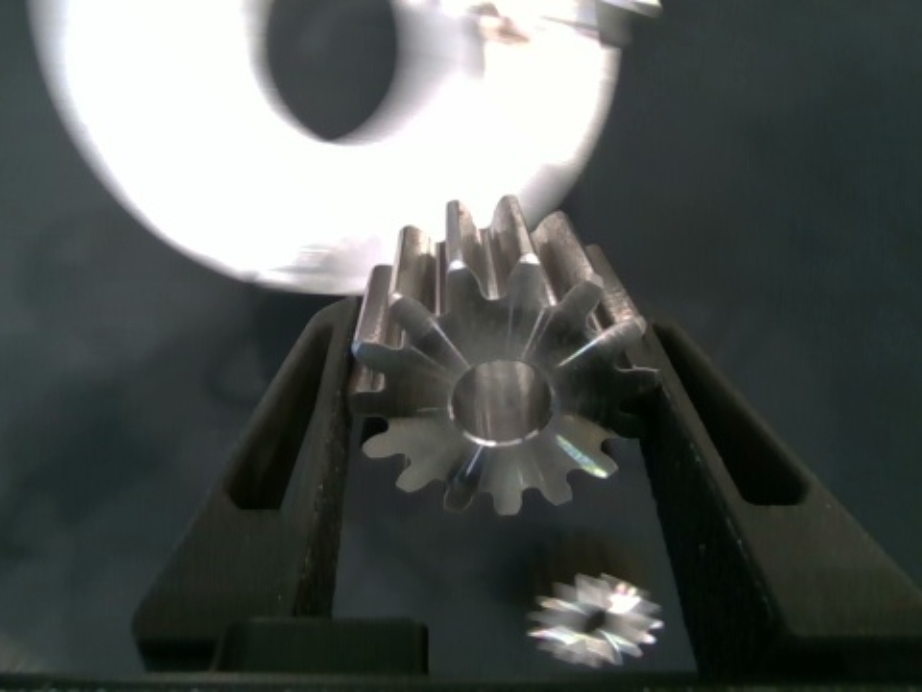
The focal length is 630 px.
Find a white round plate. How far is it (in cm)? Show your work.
Location: (191, 173)
Opposite edges: (77, 148), (590, 148)
Apparent span = 590 - 77 = 513 px
Real span ≈ 14.5 cm
Depth = focal length · real span / apparent span = 630 · 14.5 / 513 = 17.8 cm
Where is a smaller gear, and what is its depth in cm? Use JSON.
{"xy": [502, 395], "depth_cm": 10.4}
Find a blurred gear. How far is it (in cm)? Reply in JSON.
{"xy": [596, 614], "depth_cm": 21.7}
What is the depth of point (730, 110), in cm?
17.4
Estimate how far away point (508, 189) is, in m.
0.180
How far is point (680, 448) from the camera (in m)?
0.088
